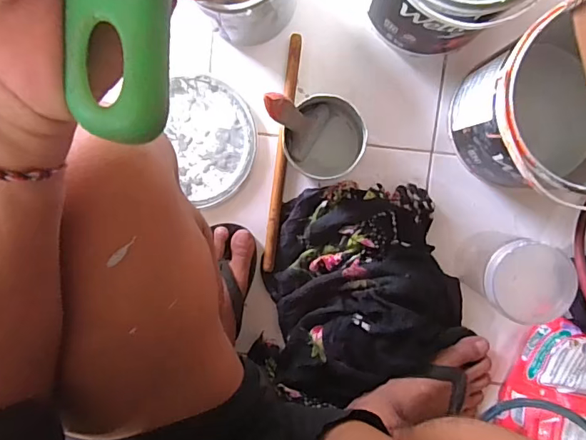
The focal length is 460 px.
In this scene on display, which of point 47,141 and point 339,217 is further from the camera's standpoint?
point 339,217

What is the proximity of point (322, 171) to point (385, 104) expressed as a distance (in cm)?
12.5

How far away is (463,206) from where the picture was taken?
60.0 centimetres

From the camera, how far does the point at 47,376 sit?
247mm

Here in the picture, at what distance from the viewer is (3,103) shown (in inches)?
5.16

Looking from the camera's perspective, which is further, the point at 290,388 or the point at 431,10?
the point at 290,388

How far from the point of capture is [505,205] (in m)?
0.596

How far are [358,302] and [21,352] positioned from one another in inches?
15.88

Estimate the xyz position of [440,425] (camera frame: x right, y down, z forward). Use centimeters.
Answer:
(11.2, 15.6, 34.7)

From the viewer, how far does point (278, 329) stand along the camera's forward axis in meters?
0.620

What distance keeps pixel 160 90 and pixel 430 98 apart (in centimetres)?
52.5

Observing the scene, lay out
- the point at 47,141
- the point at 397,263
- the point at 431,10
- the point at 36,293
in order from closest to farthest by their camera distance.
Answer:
the point at 47,141 → the point at 36,293 → the point at 431,10 → the point at 397,263

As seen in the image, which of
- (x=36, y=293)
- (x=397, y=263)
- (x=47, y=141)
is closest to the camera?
(x=47, y=141)

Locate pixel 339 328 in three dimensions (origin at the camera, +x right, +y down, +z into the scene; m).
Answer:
(0.058, 0.135, 0.568)

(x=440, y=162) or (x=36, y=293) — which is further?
(x=440, y=162)

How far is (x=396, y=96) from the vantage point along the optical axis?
605mm

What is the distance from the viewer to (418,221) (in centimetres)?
56.9

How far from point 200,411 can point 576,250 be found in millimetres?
480

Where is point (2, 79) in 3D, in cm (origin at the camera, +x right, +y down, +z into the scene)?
(-8.0, -3.8, 12.5)

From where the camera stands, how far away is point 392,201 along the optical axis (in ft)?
1.861

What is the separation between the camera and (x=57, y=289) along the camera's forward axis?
0.717ft

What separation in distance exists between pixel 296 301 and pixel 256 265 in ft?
0.240

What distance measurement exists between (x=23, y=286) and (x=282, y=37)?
1.566 ft
